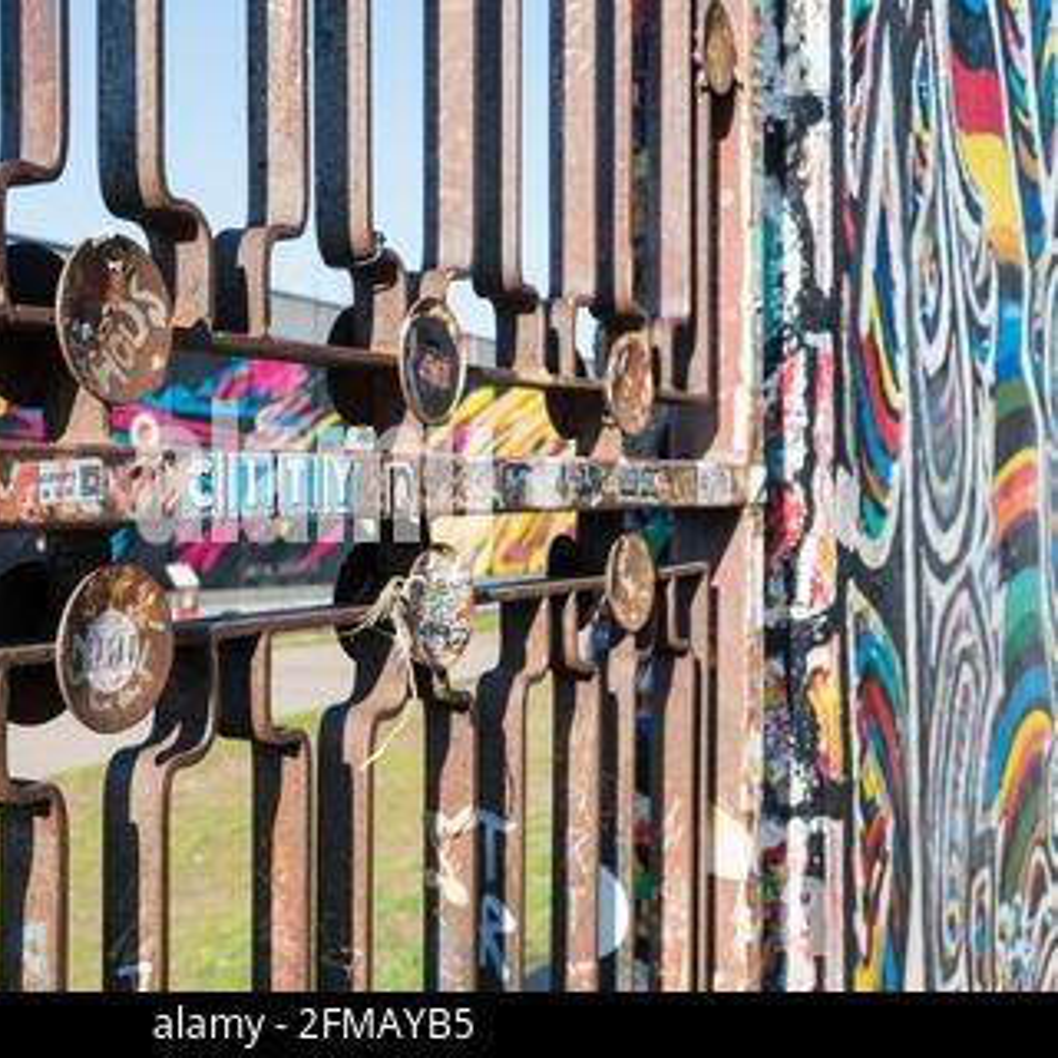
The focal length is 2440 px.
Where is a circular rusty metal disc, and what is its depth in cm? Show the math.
Location: (114, 649)
Endpoints: (104, 732), (127, 567)
Span in pixels = √((127 - 104)² + (732 - 567)²) = 167 px
True span ≈ 9.9 cm
Distance from the camera = focal length · true span / span in pixels = 2440 · 9.9 / 167 = 144.6 cm
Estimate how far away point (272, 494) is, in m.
1.556
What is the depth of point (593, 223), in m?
1.953
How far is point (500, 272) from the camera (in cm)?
180.8
